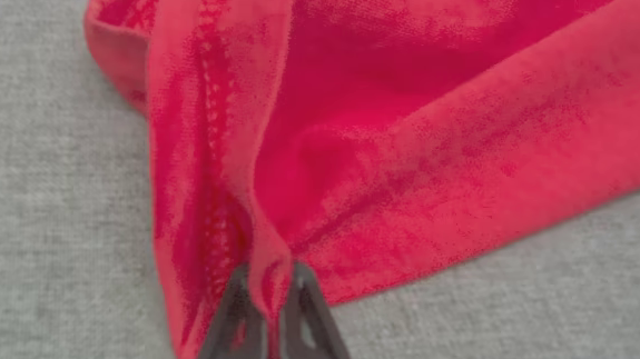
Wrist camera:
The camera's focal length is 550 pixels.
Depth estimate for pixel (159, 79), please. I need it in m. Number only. 0.099
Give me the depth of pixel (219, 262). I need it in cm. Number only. 9.2
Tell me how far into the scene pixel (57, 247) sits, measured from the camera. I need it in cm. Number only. 9.5
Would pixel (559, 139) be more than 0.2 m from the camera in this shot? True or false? False.
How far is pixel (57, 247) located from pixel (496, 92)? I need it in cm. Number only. 9.2
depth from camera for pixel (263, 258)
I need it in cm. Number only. 8.9
